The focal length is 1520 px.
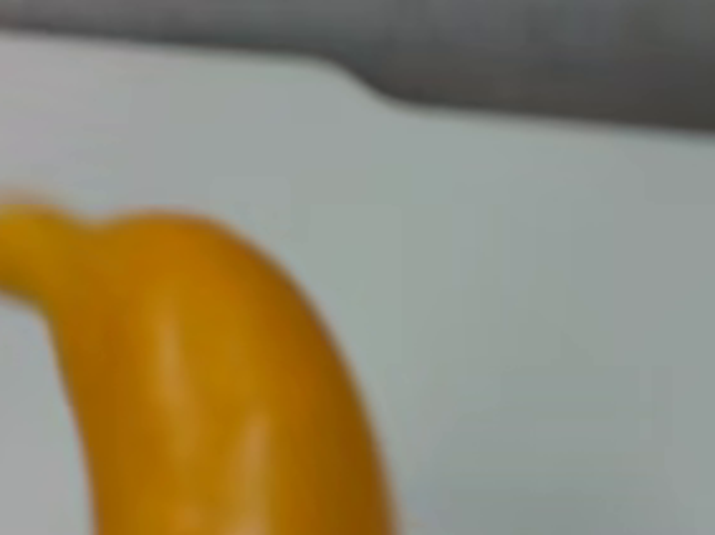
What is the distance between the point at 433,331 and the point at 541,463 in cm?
6.9

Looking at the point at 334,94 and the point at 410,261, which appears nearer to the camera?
the point at 410,261

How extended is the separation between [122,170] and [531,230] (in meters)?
0.169

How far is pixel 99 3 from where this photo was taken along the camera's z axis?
26.29 inches

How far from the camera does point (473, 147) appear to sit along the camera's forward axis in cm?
54.4

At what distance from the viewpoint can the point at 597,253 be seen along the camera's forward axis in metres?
0.481

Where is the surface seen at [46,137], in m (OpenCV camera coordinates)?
(-0.124, -0.052, 0.611)

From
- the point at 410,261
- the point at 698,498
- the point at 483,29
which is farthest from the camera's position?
the point at 483,29

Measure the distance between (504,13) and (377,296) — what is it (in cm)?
13.8

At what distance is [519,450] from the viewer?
41.8 centimetres

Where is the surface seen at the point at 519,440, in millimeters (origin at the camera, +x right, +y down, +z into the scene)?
(44, 48, 421)

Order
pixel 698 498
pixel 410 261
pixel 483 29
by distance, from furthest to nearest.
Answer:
pixel 483 29 > pixel 410 261 > pixel 698 498

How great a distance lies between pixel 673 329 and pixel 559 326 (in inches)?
1.30

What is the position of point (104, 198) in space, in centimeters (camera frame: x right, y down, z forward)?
(-9.4, -2.6, 56.7)

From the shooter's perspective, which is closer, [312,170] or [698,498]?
[698,498]

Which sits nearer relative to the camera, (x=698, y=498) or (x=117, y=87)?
(x=698, y=498)

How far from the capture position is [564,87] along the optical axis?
576mm

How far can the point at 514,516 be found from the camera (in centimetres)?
39.8

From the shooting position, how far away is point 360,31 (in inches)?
23.87

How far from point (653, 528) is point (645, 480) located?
17mm

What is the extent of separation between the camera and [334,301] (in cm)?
48.8

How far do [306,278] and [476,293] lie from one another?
0.059 meters

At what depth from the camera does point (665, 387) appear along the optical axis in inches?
16.82
